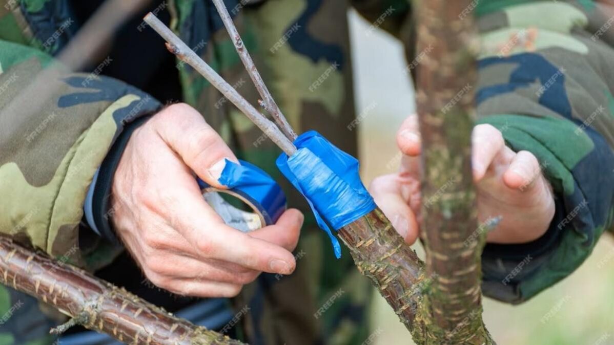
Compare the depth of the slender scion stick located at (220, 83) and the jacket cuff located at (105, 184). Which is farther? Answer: jacket cuff
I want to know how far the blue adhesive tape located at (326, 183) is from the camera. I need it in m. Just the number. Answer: 0.586
